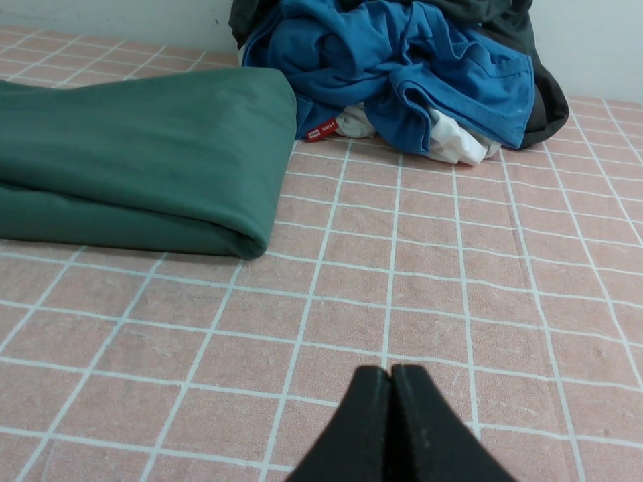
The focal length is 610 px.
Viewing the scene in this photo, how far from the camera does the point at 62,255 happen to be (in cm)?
38.7

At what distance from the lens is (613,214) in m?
0.497

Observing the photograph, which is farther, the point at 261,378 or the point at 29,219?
the point at 29,219

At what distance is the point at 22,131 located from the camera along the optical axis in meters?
0.424

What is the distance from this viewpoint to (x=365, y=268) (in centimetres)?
40.3

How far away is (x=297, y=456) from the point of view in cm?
27.8

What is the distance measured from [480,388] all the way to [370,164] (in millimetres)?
261

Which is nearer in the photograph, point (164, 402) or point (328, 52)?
point (164, 402)

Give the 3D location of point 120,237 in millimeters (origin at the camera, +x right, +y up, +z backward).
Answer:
(-123, 2, -387)

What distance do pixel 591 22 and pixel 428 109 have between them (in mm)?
330

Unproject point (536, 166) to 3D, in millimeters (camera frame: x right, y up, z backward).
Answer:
(203, 71, -563)

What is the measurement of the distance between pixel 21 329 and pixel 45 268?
2.07 inches

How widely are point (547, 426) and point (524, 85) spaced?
34.7 cm

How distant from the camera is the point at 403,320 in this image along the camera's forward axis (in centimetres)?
36.2

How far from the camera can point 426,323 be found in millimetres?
361

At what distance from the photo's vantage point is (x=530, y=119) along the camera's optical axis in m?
0.568

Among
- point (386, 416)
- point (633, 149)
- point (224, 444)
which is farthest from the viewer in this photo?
point (633, 149)

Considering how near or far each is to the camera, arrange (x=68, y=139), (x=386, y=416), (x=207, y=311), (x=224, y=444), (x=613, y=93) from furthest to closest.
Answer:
(x=613, y=93)
(x=68, y=139)
(x=207, y=311)
(x=224, y=444)
(x=386, y=416)

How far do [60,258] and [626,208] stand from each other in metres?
0.441

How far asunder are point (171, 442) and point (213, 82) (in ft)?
0.987

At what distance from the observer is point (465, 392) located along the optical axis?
0.317 metres

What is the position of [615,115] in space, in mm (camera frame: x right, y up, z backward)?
(349, 150, -703)

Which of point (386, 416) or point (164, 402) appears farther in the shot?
point (164, 402)
